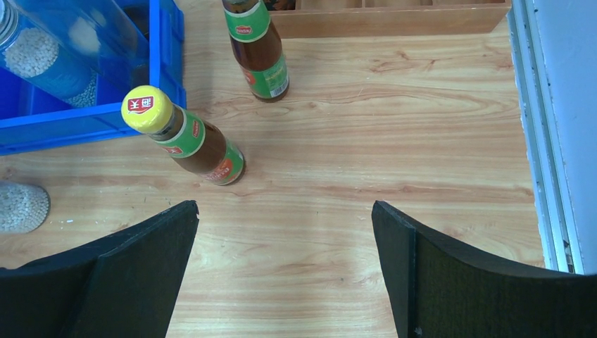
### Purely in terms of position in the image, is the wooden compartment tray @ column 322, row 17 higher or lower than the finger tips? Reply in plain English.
In the image, the wooden compartment tray @ column 322, row 17 appears higher than the finger tips.

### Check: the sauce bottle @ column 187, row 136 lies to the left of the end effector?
yes

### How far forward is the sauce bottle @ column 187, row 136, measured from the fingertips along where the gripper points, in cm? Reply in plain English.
Counting only the direction the gripper points, the sauce bottle @ column 187, row 136 is ahead of the jaw tips by 9.7 centimetres.

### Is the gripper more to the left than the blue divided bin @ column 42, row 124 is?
no

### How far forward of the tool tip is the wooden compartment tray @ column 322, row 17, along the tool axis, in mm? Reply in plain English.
The gripper's remaining advance to be level with the wooden compartment tray @ column 322, row 17 is 313 millimetres.

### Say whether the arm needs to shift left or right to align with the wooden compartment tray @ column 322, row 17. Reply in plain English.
For alignment with the wooden compartment tray @ column 322, row 17, the direction of travel is right.

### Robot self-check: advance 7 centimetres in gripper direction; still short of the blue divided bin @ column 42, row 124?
yes

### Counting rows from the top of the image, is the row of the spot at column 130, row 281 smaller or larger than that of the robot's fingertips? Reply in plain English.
The row number is larger for the spot at column 130, row 281.

